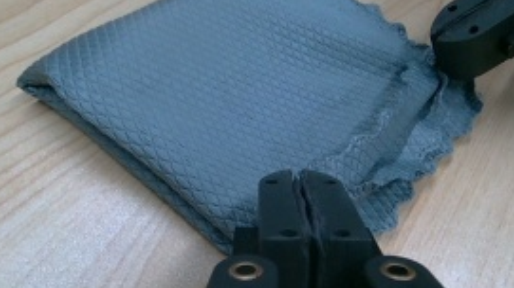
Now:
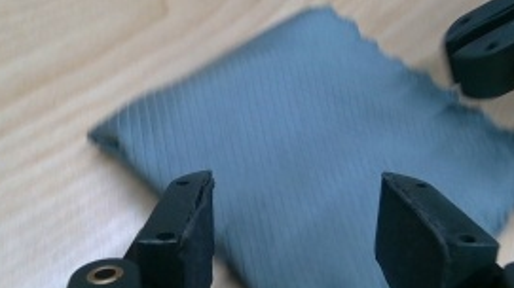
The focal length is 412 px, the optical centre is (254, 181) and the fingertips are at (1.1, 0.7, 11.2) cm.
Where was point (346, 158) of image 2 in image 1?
[292, 94]
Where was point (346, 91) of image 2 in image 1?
[292, 28]
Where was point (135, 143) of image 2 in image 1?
[67, 82]
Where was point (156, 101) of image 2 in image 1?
[88, 41]
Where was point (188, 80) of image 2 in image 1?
[123, 20]
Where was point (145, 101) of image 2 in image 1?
[78, 40]
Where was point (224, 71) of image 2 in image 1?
[162, 11]
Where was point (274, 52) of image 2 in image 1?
out of view
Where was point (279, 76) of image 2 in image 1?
[221, 16]
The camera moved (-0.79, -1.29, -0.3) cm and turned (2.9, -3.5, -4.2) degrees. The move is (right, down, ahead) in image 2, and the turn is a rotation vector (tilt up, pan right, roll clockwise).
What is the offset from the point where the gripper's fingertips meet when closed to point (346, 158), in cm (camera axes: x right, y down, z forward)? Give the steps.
Match in image 1: (292, 94)
Lens distortion: small
Without the rotation = (292, 94) rotated by (-2.9, 3.5, 4.2) degrees = (323, 119)
Disparity in y = 119 - 158 = -39 px
Pixels from centre = 119 - 181 = -62 px
Depth = (focal length * move down - pixels from centre * move ahead) / disparity = (412 * (-1.29) - (-62) * (-0.3)) / (-39) = (-531.48 - 18.6) / (-39) = -550.08 / (-39) = 14.1 cm
Right of the camera = (x - centre x) * depth / focal length = (346 - 254) * 14.1 / 412 = 3.1 cm
Down from the camera = (y - centre y) * depth / focal length = (158 - 181) * 14.1 / 412 = -0.8 cm
From the fingertips = (right, down, depth) - fingertips = (3.1, -0.8, 14.1) - (1.1, 0.7, 11.2) = (2.0, -1.5, 2.9) cm
Between the fingers? no
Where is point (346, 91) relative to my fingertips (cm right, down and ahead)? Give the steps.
Match in image 1: (292, 28)
Lens distortion: small
Without the rotation = (292, 28) rotated by (-2.9, 3.5, 4.2) degrees = (327, 54)
Disparity in y = 54 - 91 = -37 px
Pixels from centre = 54 - 181 = -127 px
Depth = (focal length * move down - pixels from centre * move ahead) / disparity = (412 * (-1.29) - (-127) * (-0.3)) / (-37) = (-531.48 - 38.1) / (-37) = -569.58 / (-37) = 15.4 cm
Right of the camera = (x - centre x) * depth / focal length = (346 - 254) * 15.4 / 412 = 3.4 cm
Down from the camera = (y - centre y) * depth / focal length = (91 - 181) * 15.4 / 412 = -3.4 cm
From the fingertips = (right, down, depth) - fingertips = (3.4, -3.4, 15.4) - (1.1, 0.7, 11.2) = (2.3, -4.1, 4.2) cm
Between the fingers? no
